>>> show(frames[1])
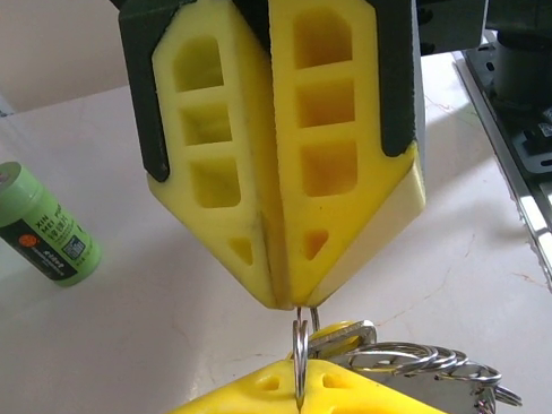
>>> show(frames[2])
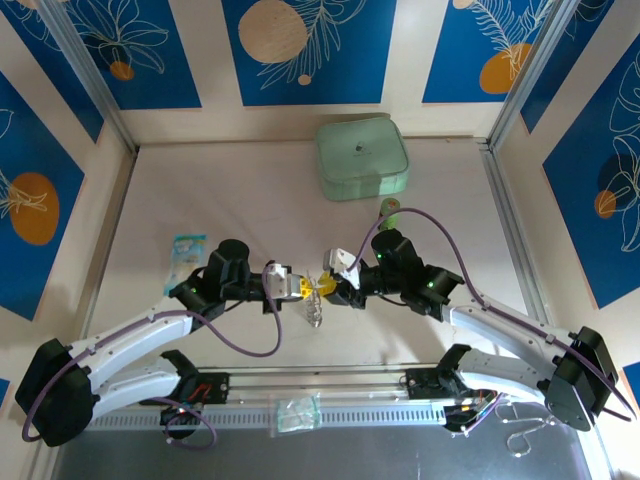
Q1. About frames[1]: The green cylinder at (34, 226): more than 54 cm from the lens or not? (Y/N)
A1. N

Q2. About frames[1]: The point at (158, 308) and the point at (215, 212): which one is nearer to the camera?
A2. Looks like the point at (215, 212).

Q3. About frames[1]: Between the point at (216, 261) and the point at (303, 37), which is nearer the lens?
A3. The point at (303, 37) sits closer.

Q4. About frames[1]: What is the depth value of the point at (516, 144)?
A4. The camera is 34.9 cm from the point at (516, 144).

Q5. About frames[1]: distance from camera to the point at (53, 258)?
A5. Estimated at 37.6 cm.

